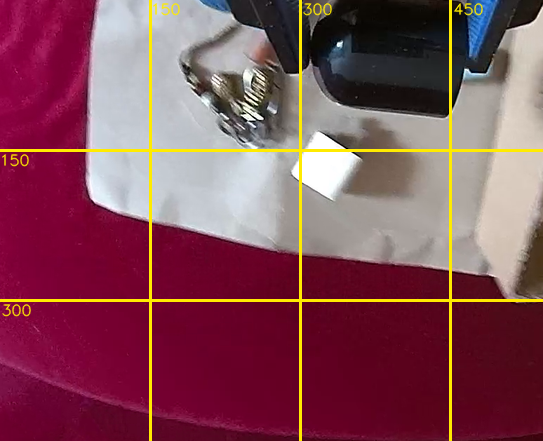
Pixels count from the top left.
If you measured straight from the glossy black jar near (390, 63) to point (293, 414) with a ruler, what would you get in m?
It comes to 0.356 m.

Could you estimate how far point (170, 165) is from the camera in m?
I'd estimate 0.273 m.

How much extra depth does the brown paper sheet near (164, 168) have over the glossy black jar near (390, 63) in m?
Something like 0.174 m.

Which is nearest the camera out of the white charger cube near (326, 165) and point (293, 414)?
The white charger cube near (326, 165), by the look of it.

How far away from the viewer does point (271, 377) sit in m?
About 0.354 m.

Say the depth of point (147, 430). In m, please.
0.421 m from the camera.

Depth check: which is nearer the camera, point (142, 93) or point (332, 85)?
Point (332, 85), I think.

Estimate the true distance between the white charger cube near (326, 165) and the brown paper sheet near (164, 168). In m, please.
Roughly 0.108 m in a straight line.

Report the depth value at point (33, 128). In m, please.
I'd estimate 0.284 m.

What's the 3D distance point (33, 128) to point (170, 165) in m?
Around 0.122 m.

